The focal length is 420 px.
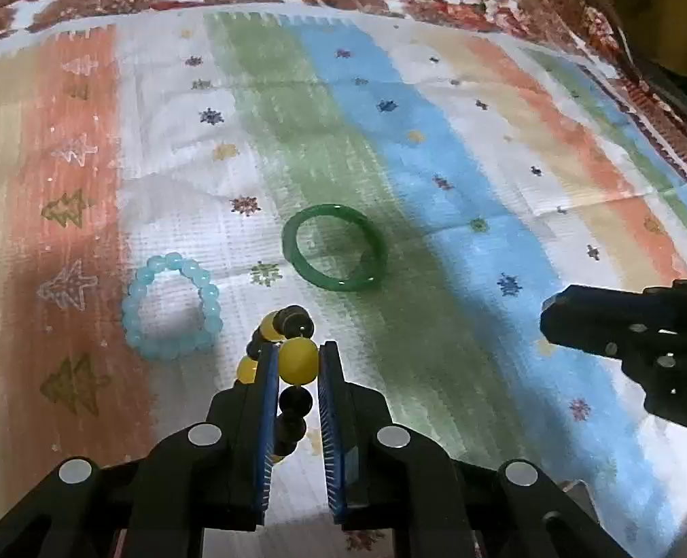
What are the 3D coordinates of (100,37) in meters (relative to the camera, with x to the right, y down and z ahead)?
(-0.287, -0.292, 0.380)

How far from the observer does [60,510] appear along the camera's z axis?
5.1 centimetres

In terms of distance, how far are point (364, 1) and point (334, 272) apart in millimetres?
579

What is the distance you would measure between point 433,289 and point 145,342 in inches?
7.92

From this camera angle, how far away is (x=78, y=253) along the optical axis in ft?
0.782

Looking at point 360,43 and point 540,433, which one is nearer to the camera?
point 540,433

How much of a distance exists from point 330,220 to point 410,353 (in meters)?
0.116

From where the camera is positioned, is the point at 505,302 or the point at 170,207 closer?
the point at 170,207

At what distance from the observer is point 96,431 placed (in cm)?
18.7

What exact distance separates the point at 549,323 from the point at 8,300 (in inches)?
12.15

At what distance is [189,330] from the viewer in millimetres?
237

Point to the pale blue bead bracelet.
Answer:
[172, 307]

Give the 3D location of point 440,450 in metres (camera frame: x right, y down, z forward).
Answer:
(0.020, 0.034, 0.078)

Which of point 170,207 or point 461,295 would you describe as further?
point 461,295

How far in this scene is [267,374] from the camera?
0.104 meters

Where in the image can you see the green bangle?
[335,248]

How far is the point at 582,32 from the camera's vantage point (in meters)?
0.891

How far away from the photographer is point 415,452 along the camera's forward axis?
7.7 centimetres

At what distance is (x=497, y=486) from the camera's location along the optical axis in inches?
2.74
